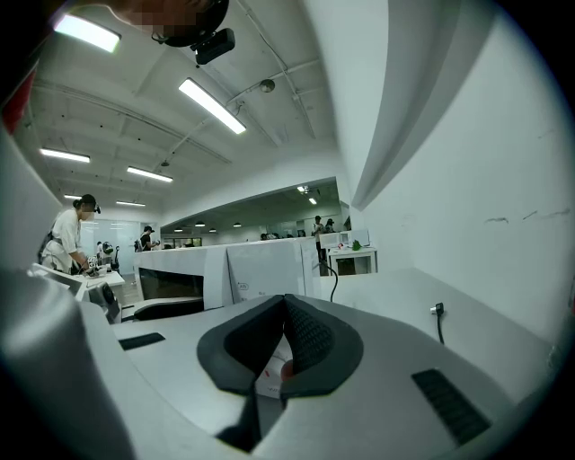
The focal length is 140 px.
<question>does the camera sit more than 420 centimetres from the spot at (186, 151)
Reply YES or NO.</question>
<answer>NO</answer>
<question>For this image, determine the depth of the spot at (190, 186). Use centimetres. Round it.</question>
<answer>409 centimetres</answer>
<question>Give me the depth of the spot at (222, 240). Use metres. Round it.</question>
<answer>5.09 metres</answer>
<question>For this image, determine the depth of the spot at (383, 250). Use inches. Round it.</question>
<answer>48 inches</answer>
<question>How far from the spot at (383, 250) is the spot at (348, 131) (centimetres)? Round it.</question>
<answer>126 centimetres</answer>
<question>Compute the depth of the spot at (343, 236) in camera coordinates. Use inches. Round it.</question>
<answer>83 inches</answer>
